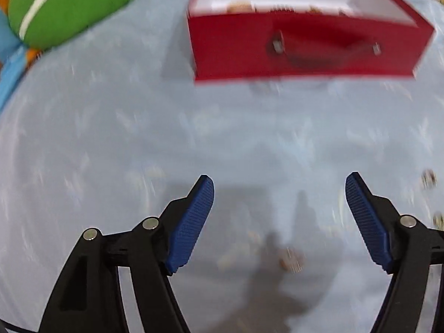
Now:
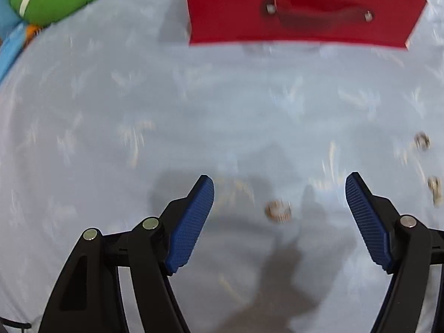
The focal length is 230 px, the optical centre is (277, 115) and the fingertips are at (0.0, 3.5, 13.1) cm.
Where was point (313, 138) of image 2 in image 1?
[323, 186]
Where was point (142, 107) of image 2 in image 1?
[149, 151]
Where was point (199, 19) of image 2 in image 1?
[203, 56]
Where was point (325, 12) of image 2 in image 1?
[333, 47]
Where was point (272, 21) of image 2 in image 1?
[280, 58]
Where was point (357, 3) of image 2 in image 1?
[366, 36]
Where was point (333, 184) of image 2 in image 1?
[343, 230]
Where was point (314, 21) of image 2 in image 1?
[322, 57]
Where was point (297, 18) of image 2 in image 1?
[305, 58]
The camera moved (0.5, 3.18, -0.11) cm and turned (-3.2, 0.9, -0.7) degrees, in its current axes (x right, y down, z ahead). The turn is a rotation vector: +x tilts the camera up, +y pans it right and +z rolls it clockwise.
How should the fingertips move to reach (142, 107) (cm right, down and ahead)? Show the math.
Match in image 1: (149, 151)
Lens distortion: too large to triangulate
Depth ≈ 20.0 cm
Right of the camera ≈ -13.5 cm
Down from the camera ≈ -0.7 cm
From the fingertips = (right, down, depth) - fingertips = (-13.5, -0.7, 20.0) - (0.0, 3.5, 13.1) = (-13.5, -4.2, 6.9) cm
Between the fingers? no
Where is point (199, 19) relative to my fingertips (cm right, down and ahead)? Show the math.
Match in image 1: (203, 56)
Lens distortion: too large to triangulate
Depth ≈ 24.0 cm
Right of the camera ≈ -9.2 cm
Down from the camera ≈ -11.2 cm
From the fingertips = (right, down, depth) - fingertips = (-9.2, -11.2, 24.0) - (0.0, 3.5, 13.1) = (-9.2, -14.7, 10.9) cm
Between the fingers? no
